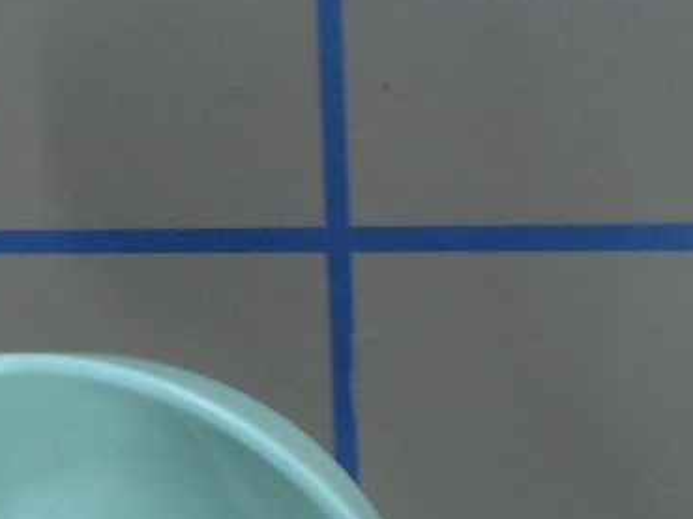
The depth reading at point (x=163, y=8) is 34.4 centimeters.
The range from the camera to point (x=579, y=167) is 31.8 centimeters.
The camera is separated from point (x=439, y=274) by 33.3 centimeters.
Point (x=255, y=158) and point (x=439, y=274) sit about 8.6 centimeters from each other.
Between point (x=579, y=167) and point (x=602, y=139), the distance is 1.3 centimeters.
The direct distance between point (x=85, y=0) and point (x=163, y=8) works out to 3.4 centimeters.
